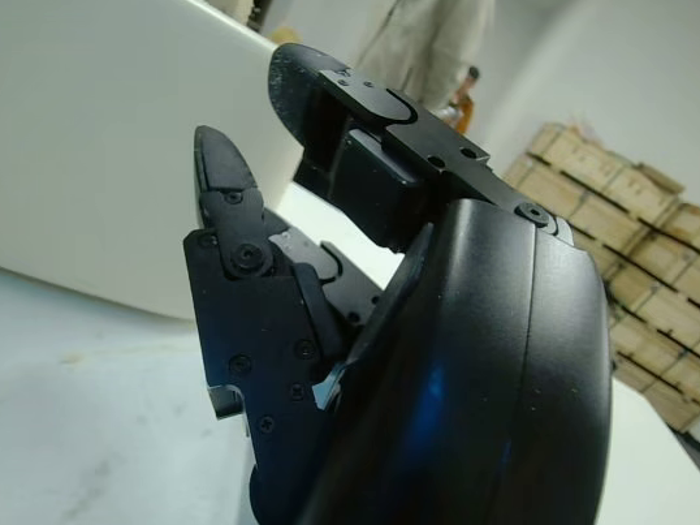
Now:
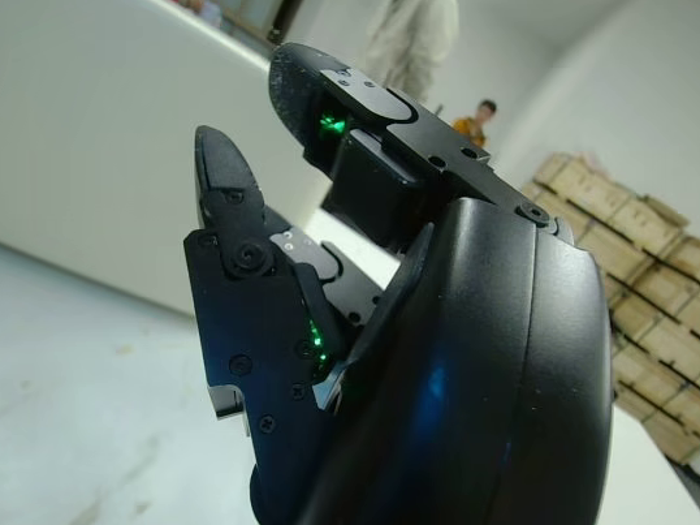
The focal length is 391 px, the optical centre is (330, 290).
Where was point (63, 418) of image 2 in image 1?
[11, 478]
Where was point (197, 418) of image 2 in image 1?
[170, 459]
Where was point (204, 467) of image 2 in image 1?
[179, 517]
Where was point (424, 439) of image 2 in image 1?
on the gripper
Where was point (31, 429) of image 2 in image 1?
out of view
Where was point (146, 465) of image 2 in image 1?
[110, 524]
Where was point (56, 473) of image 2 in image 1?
out of view
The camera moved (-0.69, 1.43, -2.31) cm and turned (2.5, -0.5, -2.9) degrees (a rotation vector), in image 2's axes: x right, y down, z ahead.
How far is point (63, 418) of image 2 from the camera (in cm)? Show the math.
Same point in image 1: (11, 478)
Lens distortion: small
Without the rotation = (11, 478) rotated by (-2.5, 0.5, 2.9) degrees = (0, 481)
Disparity in x = 0 - 63 = -63 px
Pixels from centre = 0 - 330 = -330 px
Depth = (focal length * move right - pixels from centre * move ahead) / disparity = (391 * (-0.69) - (-330) * (-2.31)) / (-63) = (-269.79 - 762.3) / (-63) = -1032.09 / (-63) = 16.4 cm
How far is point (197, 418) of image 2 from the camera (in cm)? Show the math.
Same point in image 1: (170, 459)
Lens distortion: small
Without the rotation = (170, 459) rotated by (-2.5, 0.5, 2.9) degrees = (162, 471)
Disparity in y = 471 - 418 = 53 px
Pixels from centre = 471 - 290 = 181 px
Depth = (focal length * move down - pixels from centre * move ahead) / disparity = (391 * 1.43 - 181 * (-2.31)) / 53 = (559.13 - (-418.11)) / 53 = 977.24 / 53 = 18.4 cm
